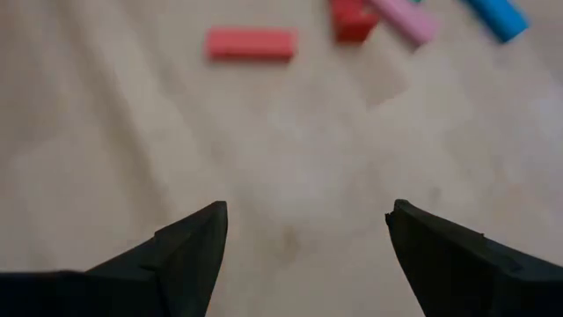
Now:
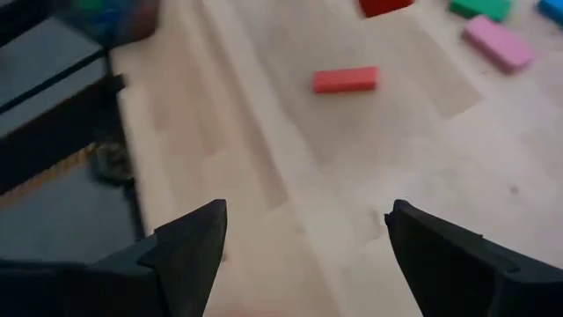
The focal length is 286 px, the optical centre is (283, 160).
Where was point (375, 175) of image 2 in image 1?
[289, 176]
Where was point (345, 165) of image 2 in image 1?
[250, 162]
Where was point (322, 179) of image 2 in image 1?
[219, 181]
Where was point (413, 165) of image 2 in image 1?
[335, 163]
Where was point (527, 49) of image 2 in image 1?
[448, 35]
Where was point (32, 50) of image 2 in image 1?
out of view
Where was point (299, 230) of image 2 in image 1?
hidden
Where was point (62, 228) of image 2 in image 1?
out of view
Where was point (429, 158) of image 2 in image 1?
[352, 154]
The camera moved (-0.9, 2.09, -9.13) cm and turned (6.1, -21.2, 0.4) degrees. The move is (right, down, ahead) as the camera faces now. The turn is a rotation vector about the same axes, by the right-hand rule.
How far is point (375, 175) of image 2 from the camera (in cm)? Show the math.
Match in image 1: (289, 176)
Lens distortion: small
Corrected for the turn = (289, 176) rotated by (-6.1, 21.2, -0.4) degrees = (402, 209)
Parallax in y = 209 − 175 = 34 px
Pixels from centre = 209 − 160 = 49 px
Depth = (focal length × move down − pixels from centre × move ahead) ÷ parallax = (286 × 2.09 − 49 × (-9.13)) ÷ 34 = (597.74 − (-447.37)) ÷ 34 = 1045.11 ÷ 34 = 30.7 cm
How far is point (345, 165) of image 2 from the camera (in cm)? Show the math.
Match in image 1: (250, 162)
Lens distortion: small
Corrected for the turn = (250, 162) rotated by (-6.1, 21.2, -0.4) degrees = (358, 193)
Parallax in y = 193 − 165 = 28 px
Pixels from centre = 193 − 160 = 33 px
Depth = (focal length × move down − pixels from centre × move ahead) ÷ parallax = (286 × 2.09 − 33 × (-9.13)) ÷ 28 = (597.74 − (-301.29)) ÷ 28 = 899.03 ÷ 28 = 32.1 cm
